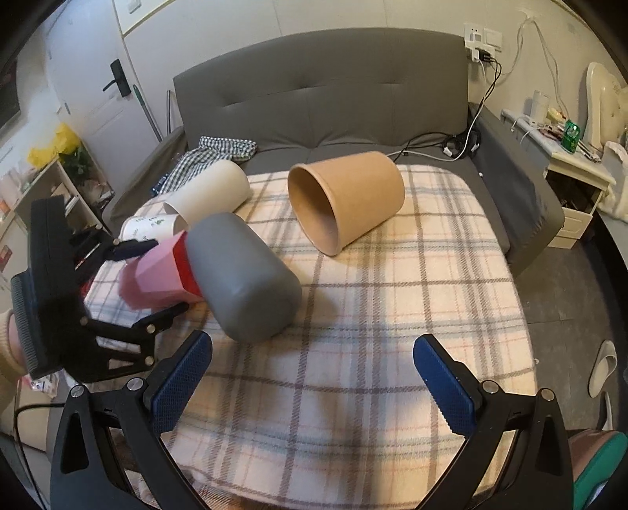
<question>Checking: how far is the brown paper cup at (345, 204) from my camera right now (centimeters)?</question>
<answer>18.2 cm</answer>
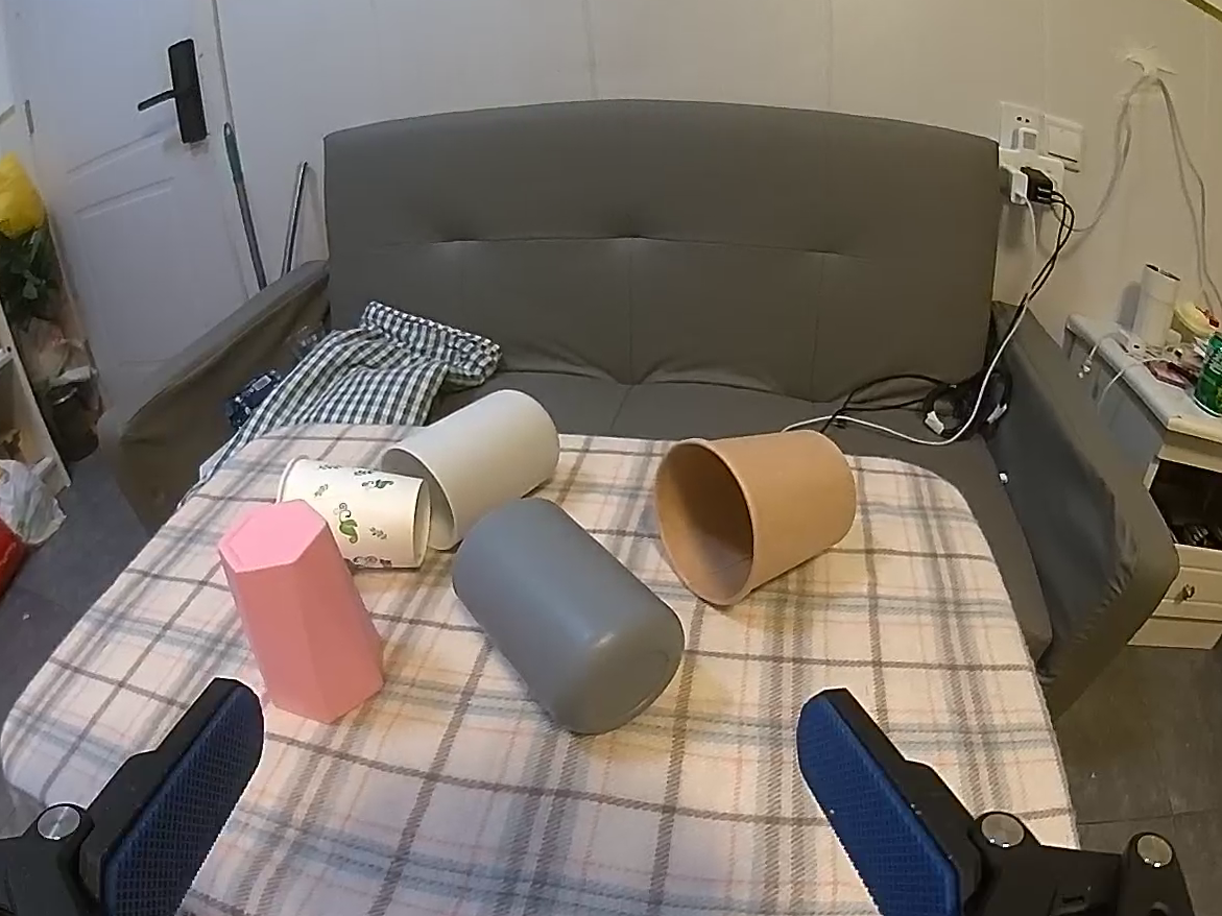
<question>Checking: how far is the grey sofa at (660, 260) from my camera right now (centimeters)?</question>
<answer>92.3 cm</answer>
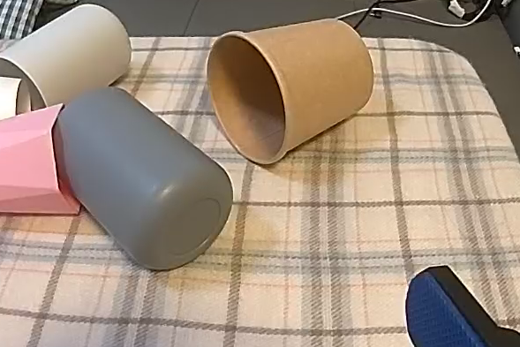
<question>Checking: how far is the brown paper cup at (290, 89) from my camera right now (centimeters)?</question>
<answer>31.6 cm</answer>
